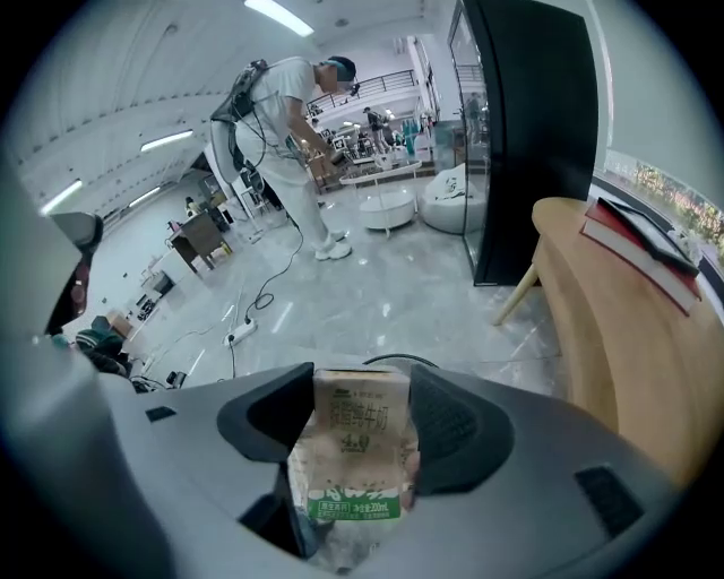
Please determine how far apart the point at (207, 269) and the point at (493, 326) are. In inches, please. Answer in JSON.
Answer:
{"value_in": 128.0}
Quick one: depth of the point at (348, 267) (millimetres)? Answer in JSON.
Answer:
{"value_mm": 1049}
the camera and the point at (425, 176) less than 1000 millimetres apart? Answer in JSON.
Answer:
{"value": false}
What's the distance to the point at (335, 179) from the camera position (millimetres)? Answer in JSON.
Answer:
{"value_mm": 3155}
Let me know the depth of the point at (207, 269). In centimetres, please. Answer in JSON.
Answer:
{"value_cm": 208.5}
